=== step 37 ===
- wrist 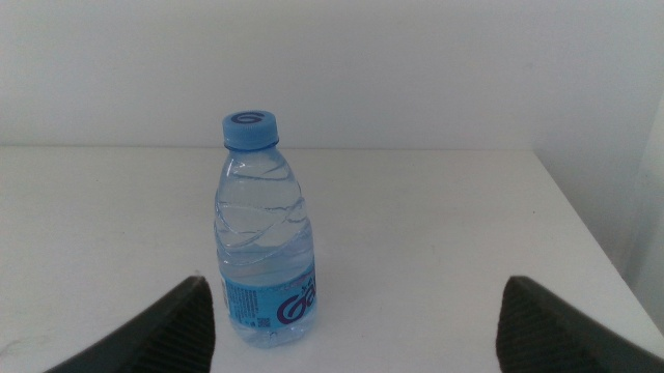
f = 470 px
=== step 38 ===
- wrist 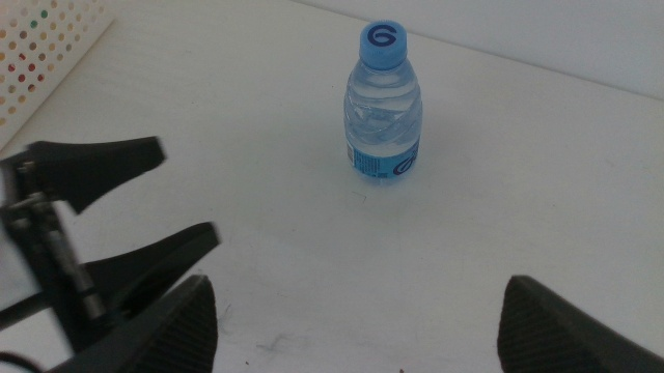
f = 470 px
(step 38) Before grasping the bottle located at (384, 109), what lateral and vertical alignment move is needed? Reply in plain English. Slide 3.3 centimeters right and 0.6 centimeters up.
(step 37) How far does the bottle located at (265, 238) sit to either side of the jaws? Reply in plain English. 4.7 centimeters left, roughly.
